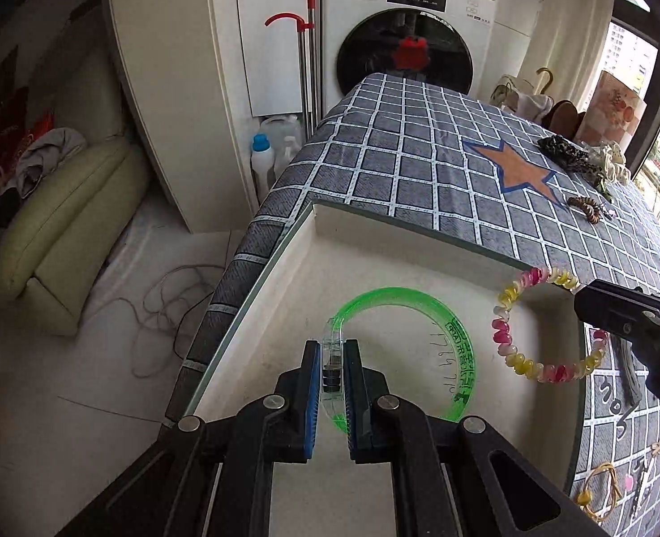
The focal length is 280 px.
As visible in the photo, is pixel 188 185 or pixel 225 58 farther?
pixel 188 185

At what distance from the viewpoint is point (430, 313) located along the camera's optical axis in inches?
5.05

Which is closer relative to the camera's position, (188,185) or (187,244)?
(188,185)

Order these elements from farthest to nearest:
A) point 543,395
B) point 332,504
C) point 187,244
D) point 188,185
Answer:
point 187,244 > point 188,185 > point 543,395 > point 332,504

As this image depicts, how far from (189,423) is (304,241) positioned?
143 millimetres

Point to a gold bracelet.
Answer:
[598, 491]

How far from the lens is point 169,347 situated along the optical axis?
27.87 inches

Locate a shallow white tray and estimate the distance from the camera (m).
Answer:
(375, 249), 0.191 m

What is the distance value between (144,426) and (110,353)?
0.280 meters

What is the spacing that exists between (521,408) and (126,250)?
123.2 centimetres

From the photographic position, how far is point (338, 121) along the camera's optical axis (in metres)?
0.311

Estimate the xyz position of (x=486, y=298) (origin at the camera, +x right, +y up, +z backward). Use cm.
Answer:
(11.0, -2.0, -17.1)

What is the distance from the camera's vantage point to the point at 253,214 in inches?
36.13

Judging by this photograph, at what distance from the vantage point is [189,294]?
2.650 feet

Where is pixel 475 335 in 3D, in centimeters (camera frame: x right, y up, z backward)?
(9.4, -4.3, -15.7)

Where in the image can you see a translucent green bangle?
(419, 296)

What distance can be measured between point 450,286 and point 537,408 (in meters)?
0.108

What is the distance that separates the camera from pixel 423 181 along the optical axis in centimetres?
25.3

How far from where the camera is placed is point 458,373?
114mm

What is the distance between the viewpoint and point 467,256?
0.553 feet
